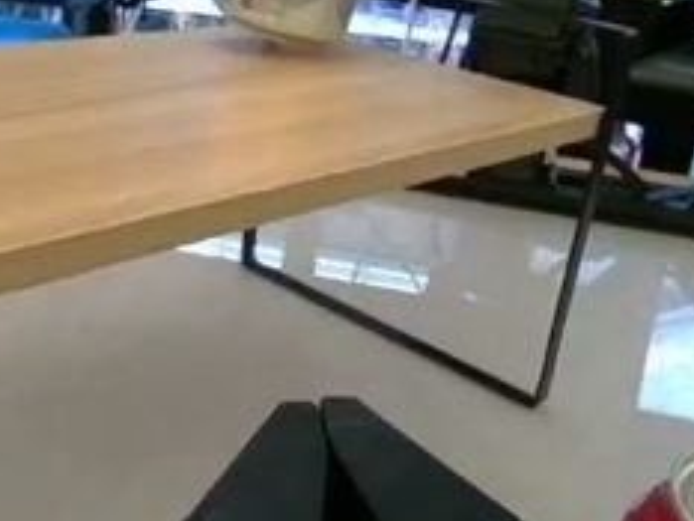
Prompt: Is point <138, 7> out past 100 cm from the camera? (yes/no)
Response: Yes.

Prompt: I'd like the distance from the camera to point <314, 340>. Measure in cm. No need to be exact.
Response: 52 cm.

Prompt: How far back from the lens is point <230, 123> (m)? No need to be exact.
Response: 0.33 m.

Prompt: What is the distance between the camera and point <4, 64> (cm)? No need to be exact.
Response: 37 cm.

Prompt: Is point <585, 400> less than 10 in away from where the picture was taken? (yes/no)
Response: No.

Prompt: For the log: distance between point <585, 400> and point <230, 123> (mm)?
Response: 259 mm.

